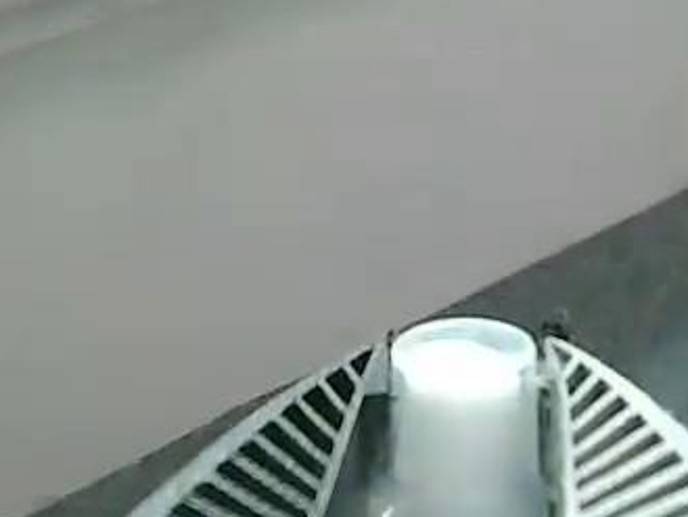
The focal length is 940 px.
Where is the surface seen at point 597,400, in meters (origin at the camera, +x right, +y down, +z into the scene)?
(0.031, 0.018, 0.116)

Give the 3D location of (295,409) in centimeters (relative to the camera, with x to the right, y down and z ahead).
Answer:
(-0.6, 1.9, 12.3)

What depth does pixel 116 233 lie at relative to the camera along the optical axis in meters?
0.44

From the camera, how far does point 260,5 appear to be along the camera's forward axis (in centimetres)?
41.5

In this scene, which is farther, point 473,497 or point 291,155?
point 291,155

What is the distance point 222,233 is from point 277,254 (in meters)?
0.03

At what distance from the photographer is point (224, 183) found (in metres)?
0.45

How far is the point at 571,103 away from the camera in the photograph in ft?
1.70

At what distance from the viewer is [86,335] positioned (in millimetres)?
466

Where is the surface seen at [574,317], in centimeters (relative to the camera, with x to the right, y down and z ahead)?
(13.1, 3.3, 52.9)

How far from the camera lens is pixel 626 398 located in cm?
11.4

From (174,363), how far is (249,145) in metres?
0.12

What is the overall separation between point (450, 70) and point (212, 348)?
189 millimetres

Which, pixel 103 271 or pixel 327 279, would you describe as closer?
pixel 103 271

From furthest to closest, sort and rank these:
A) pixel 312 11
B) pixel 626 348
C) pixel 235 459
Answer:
pixel 626 348 > pixel 312 11 > pixel 235 459

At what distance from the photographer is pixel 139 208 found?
44.3 cm

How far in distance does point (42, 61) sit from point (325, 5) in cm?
12.3

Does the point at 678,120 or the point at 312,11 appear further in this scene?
the point at 678,120

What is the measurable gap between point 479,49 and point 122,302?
216 mm

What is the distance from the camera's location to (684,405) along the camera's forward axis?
465mm

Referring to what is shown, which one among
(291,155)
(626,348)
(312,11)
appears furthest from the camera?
(626,348)

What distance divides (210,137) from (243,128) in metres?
0.02

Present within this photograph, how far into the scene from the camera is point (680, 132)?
570 mm
